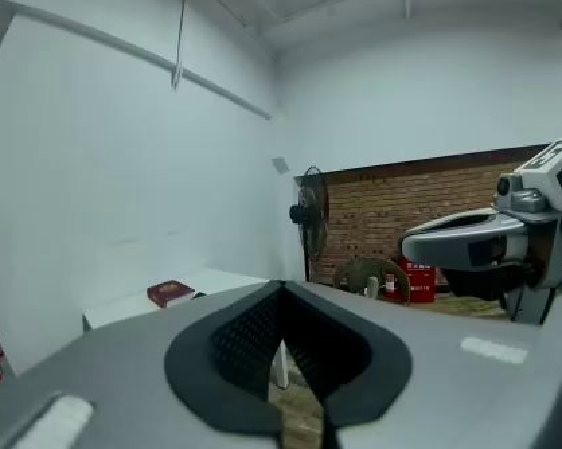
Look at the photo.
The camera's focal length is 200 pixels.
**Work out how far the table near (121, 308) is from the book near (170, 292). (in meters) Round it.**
Best guess: 0.24 m.

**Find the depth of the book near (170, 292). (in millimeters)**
It's about 870 mm away.

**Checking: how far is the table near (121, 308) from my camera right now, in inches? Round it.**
Roughly 30 in.

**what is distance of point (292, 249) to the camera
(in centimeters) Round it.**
Somewhere near 223 cm.

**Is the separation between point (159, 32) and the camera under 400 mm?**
No.

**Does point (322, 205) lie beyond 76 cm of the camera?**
Yes.

